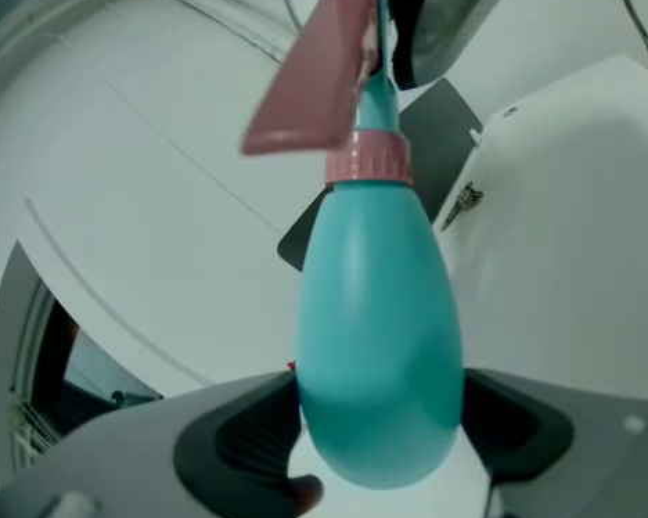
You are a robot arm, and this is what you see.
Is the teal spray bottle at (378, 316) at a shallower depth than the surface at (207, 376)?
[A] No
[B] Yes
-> B
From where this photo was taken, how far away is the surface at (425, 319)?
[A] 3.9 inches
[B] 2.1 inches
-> B
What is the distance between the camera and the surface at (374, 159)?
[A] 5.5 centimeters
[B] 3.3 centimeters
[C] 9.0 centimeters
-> A
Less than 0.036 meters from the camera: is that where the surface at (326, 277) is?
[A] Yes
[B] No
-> B
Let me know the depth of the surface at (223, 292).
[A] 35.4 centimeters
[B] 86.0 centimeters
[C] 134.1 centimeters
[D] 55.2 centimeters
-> D
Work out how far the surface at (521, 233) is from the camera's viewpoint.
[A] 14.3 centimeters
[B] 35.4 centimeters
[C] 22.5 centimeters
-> C
